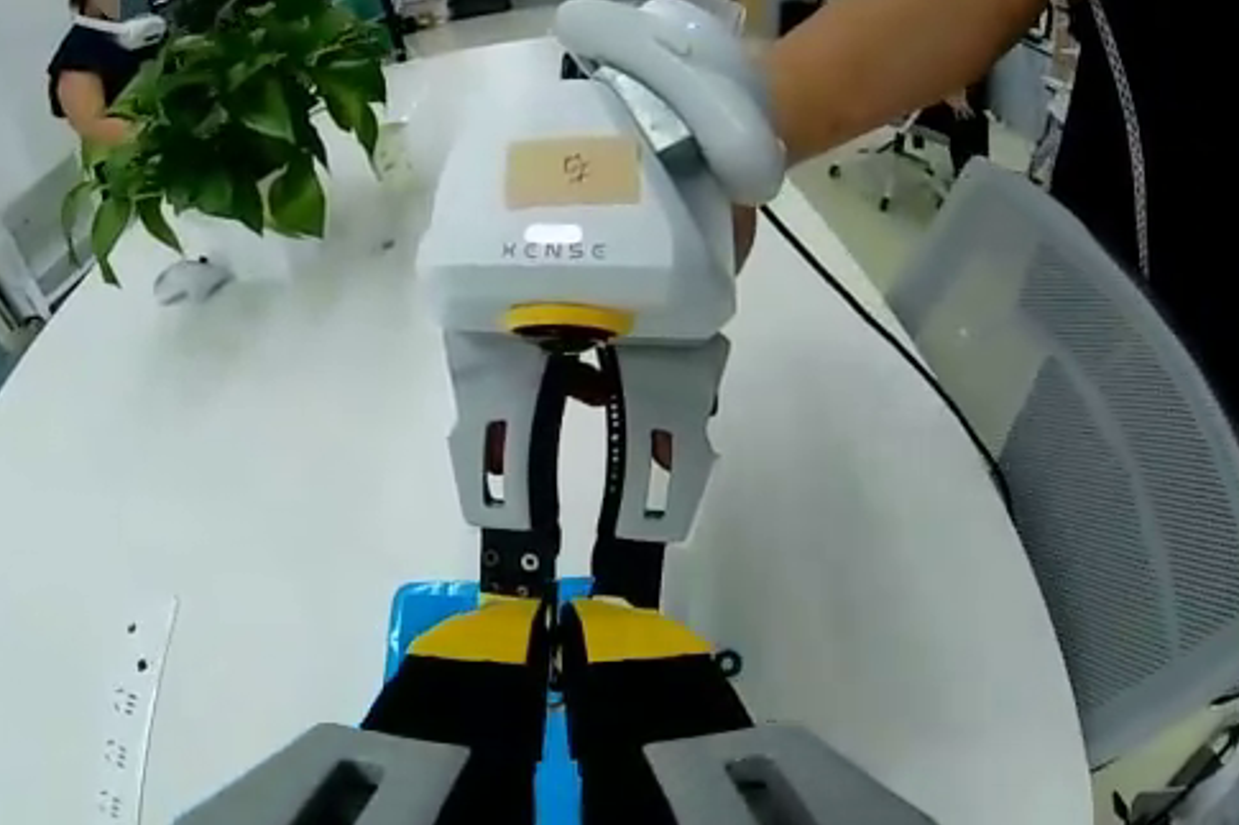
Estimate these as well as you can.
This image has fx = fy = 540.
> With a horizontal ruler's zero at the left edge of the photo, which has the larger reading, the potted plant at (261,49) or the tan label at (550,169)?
the tan label
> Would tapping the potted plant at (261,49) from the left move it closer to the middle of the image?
yes
